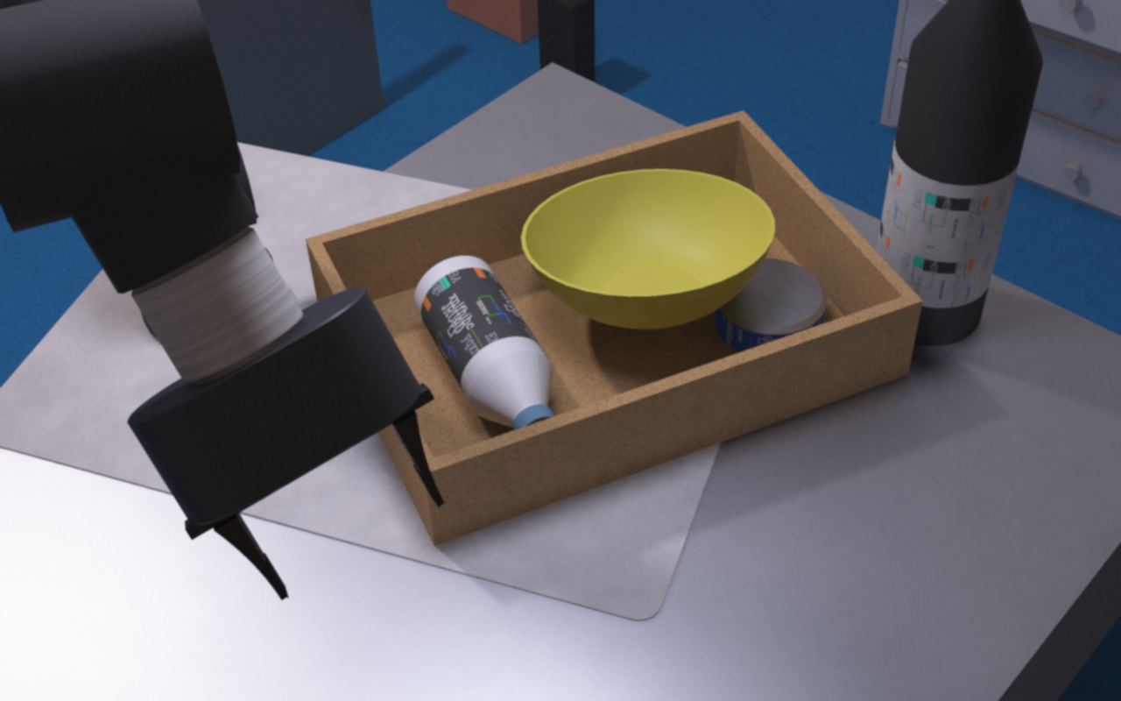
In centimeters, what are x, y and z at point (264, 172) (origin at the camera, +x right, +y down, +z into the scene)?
(-26.3, -15.8, 129.5)

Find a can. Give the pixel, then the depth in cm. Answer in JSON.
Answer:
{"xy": [772, 306], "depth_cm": 110.0}

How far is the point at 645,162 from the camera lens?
119.4cm

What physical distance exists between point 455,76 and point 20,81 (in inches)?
92.05

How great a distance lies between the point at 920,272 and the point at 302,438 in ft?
2.030

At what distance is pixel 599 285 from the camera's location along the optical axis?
1135 mm

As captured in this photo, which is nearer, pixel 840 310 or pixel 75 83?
pixel 75 83

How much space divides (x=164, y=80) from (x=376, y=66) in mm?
2185

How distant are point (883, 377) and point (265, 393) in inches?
24.38

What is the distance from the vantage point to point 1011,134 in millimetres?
991

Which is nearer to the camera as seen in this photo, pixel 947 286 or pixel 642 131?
pixel 947 286

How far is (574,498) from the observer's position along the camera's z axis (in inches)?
40.14

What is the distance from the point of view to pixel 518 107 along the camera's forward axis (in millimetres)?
1360

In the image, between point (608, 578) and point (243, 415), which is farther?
point (608, 578)

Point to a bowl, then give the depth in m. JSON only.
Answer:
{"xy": [649, 245], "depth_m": 1.165}

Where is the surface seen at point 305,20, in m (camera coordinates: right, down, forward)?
(-0.435, -0.562, 2.492)

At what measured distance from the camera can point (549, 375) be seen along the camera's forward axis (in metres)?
1.045

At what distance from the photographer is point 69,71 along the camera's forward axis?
0.534 meters

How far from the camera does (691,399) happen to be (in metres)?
1.006
